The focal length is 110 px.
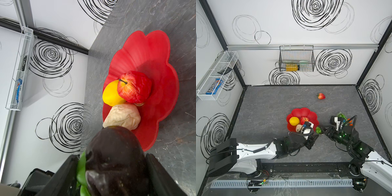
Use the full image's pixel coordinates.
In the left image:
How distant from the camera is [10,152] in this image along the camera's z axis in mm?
661

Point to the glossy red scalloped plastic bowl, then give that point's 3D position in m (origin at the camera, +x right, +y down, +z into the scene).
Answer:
(157,50), at (0.119, -0.087, 0.203)

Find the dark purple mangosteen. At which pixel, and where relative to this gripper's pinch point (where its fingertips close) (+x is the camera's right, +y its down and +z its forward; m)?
[114, 160], offset (0.002, -0.009, -0.018)

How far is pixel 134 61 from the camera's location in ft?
0.961

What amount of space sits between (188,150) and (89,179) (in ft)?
0.559

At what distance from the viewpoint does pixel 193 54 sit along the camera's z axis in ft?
0.546

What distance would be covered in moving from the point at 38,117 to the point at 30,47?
0.407 m

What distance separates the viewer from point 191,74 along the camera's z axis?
16.7 cm

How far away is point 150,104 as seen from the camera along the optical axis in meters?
0.235

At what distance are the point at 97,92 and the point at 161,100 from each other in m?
0.380

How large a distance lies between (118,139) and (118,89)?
0.557ft

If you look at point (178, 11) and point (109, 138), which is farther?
point (178, 11)

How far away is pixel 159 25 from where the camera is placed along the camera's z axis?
0.798 feet

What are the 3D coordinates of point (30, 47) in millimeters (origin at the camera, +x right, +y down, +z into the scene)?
(-409, -290, 724)

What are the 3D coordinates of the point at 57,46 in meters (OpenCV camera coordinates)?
(-0.290, -0.360, 0.851)

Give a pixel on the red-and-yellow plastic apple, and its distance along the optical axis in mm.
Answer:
(134, 86), 213 mm

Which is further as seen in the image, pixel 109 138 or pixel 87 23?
pixel 87 23

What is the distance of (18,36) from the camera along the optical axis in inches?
30.08

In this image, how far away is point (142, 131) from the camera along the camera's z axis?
222 mm
